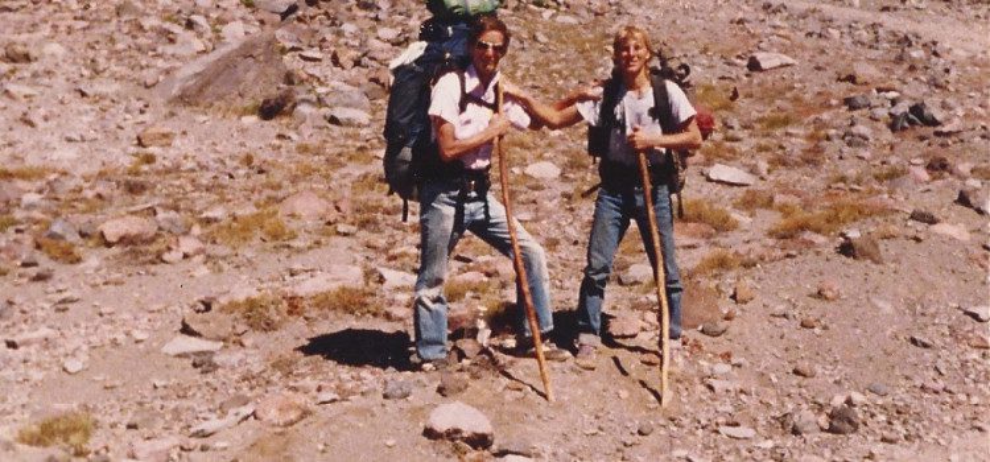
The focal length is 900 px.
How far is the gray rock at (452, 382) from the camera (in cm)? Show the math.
Edges: (437, 384), (468, 384)
Actual span ≈ 26.7 cm
Span in the image = 468 - 437 = 31 px
Depth = focal length × actual span / span in the image = 900 × 26.7 / 31 = 775.2 cm
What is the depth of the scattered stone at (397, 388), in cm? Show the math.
Edges: (382, 389), (412, 389)
Actual span ≈ 25.8 cm
Span in the image = 412 - 382 = 30 px
Depth = focal length × actual span / span in the image = 900 × 25.8 / 30 = 774.0 cm
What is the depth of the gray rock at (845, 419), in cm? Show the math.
Edges: (828, 420), (860, 420)
Actual span ≈ 27.1 cm
Span in the image = 860 - 828 = 32 px
Depth = focal length × actual span / span in the image = 900 × 27.1 / 32 = 762.2 cm
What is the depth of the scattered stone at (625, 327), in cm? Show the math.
Edges: (607, 326), (643, 326)
Actual span ≈ 35.3 cm
Span in the image = 643 - 607 = 36 px
Depth = focal length × actual span / span in the image = 900 × 35.3 / 36 = 882.5 cm
